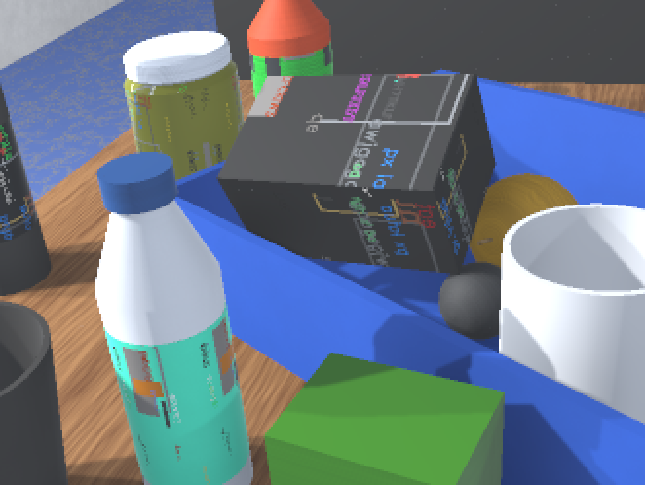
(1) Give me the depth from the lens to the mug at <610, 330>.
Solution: Roughly 35.5 cm
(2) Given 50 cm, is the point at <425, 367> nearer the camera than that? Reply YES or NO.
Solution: YES
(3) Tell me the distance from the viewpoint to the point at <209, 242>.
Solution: Roughly 50.4 cm
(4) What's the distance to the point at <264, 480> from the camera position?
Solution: Roughly 41.4 cm
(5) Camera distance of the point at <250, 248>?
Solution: Roughly 47.1 cm
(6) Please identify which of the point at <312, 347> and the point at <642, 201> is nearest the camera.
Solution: The point at <312, 347>
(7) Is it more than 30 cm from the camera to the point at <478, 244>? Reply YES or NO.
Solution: YES
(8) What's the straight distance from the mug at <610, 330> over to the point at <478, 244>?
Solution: Roughly 16.1 cm
